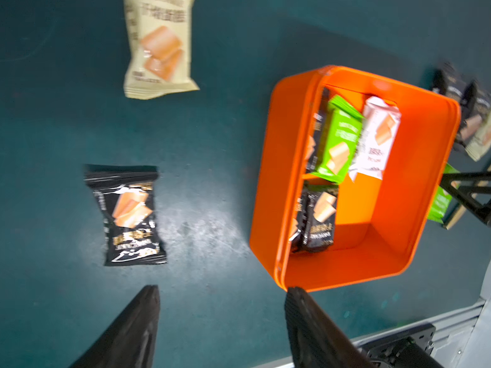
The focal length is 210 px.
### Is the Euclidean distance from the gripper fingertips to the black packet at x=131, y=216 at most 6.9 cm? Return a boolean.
False

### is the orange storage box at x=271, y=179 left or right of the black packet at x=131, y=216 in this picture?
right

